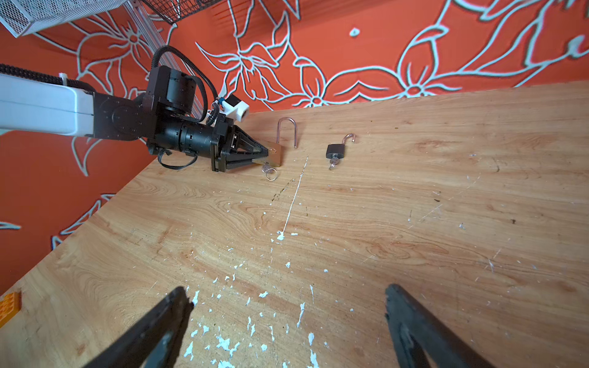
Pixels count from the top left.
Judge whether the point at (509, 86) lies more than 580 mm away from the camera.
Answer:
No.
Judge whether the point at (416, 283) lies more than 500 mm away from the camera.
Answer:
No.
Judge whether the point at (340, 288) lies more than 150 mm away from the camera.
Answer:
Yes.
Judge whether the point at (227, 337) lies more than 500 mm away from the camera.
Answer:
No.
Judge whether the point at (220, 158) lies more than 800 mm away from the camera.
Answer:
No.
